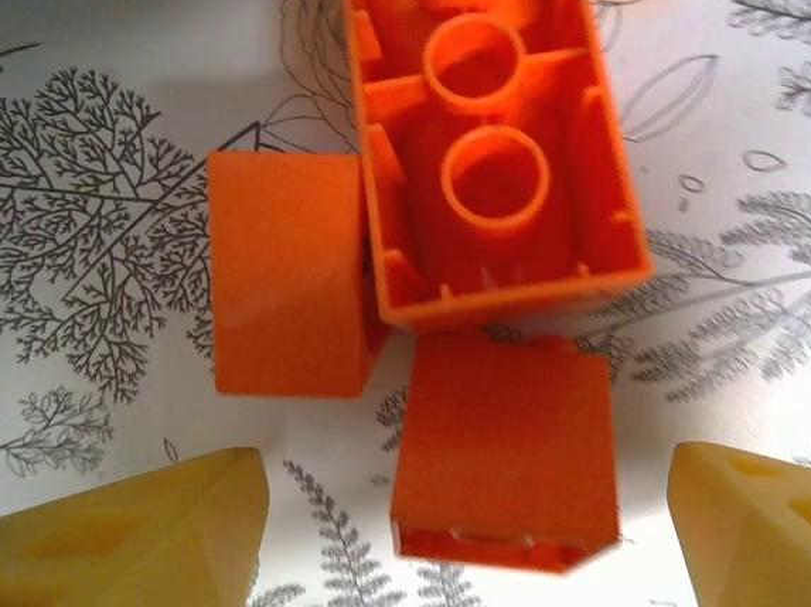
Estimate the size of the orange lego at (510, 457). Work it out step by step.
True size ~ 3.7 cm
Edges: (500, 566), (522, 347)
Apparent size = sqrt((522 - 500)**2 + (566 - 347)**2) = 220 px
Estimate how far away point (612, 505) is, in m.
0.077
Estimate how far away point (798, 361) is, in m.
0.102
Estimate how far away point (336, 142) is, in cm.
9.8
